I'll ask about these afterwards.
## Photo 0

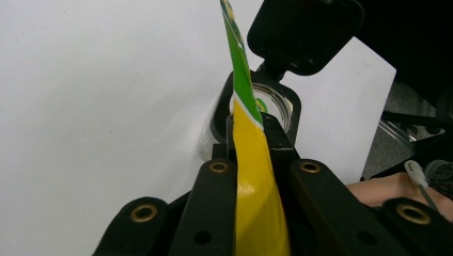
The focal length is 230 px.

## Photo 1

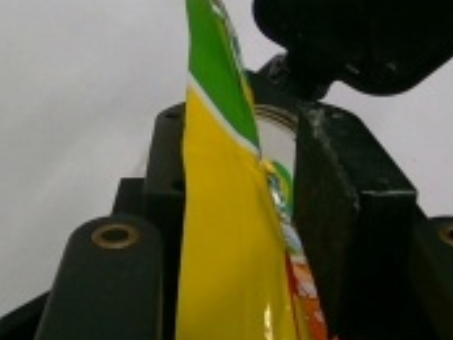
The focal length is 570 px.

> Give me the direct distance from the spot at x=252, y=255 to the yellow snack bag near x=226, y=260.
roughly 0.4 cm
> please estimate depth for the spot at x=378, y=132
Estimated at 35.1 cm.
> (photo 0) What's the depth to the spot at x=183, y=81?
28.2 cm, roughly.
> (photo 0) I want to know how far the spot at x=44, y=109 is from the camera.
Looks like 22.9 cm.
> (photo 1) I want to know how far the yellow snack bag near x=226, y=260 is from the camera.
8.7 cm, roughly.
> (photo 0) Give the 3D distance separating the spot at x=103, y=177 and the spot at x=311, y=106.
Roughly 27.0 cm.
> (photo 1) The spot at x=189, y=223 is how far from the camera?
Depth: 8.8 cm.
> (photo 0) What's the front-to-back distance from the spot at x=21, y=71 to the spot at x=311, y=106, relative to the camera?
Around 8.8 cm, I think.
